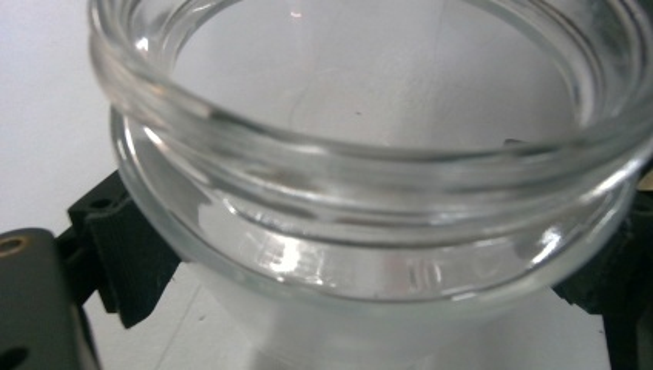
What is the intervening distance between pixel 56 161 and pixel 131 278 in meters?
0.182

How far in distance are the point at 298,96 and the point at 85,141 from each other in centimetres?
14.3

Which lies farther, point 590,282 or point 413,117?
point 413,117

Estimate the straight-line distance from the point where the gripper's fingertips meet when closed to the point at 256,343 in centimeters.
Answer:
9.3

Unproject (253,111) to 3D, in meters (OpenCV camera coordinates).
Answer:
(-0.051, -0.051, 0.234)

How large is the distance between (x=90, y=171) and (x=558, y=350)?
0.895 feet

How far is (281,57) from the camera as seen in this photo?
0.882ft

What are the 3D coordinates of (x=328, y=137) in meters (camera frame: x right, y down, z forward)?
(0.001, -0.032, 0.227)

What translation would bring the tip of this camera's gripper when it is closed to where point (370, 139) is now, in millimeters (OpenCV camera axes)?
(25, -26, 120)

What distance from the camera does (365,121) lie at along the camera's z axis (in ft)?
0.780

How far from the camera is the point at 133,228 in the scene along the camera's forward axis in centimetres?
7.3

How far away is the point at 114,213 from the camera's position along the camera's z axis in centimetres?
7.0

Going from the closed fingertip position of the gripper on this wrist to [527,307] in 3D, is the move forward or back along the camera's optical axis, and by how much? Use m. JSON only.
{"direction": "forward", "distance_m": 0.064}

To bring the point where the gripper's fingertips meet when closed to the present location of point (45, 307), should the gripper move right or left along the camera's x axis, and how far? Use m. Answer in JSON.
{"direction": "left", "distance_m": 0.050}

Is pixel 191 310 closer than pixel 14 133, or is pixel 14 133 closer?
pixel 191 310

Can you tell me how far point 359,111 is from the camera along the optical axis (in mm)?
243

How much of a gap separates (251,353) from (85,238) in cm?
10.1

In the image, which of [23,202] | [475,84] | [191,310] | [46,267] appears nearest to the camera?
[46,267]

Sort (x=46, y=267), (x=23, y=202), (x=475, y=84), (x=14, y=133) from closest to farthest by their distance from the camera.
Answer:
(x=46, y=267) → (x=23, y=202) → (x=14, y=133) → (x=475, y=84)

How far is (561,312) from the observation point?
0.172 metres

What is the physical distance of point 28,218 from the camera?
181 millimetres

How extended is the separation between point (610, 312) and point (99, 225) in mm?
110

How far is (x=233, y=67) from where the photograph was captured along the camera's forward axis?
0.256 meters

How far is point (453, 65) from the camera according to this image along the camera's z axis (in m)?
0.271

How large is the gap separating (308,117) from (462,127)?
4.31 inches

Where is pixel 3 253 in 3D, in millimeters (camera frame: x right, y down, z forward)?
(-63, 13, 65)

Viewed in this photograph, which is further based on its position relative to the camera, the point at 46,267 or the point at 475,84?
the point at 475,84
